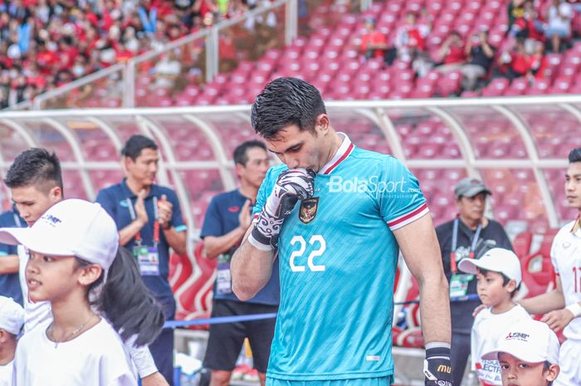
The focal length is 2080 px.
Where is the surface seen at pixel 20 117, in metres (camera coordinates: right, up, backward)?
(-2.88, 0.81, -22.17)

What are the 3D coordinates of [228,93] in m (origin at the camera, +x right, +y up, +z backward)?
(-1.02, 1.65, -34.37)

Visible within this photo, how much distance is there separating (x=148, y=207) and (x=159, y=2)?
3224cm

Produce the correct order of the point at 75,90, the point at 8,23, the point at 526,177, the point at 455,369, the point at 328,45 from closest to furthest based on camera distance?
the point at 455,369
the point at 526,177
the point at 75,90
the point at 328,45
the point at 8,23

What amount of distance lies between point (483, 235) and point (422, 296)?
305 inches

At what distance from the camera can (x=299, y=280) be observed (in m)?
7.45

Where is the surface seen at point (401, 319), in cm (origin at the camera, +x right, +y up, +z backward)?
(98, -112, -1842)

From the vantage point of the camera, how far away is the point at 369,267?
7367 millimetres

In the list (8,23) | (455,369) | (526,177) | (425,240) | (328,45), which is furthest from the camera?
(8,23)

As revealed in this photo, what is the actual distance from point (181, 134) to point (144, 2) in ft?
82.3

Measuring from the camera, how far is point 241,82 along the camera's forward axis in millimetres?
34531

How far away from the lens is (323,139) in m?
7.43

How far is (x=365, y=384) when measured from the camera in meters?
7.23

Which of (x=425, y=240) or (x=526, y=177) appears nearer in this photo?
(x=425, y=240)

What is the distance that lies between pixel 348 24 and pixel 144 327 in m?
30.4

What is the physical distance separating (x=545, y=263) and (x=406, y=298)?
1.48 meters

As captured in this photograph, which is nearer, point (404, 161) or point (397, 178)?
point (397, 178)

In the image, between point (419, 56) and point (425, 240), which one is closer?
point (425, 240)

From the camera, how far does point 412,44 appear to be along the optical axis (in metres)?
33.3

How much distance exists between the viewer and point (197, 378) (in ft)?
60.3

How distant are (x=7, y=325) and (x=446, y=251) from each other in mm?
5745

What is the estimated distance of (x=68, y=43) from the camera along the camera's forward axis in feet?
148

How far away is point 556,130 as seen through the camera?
17.5 m
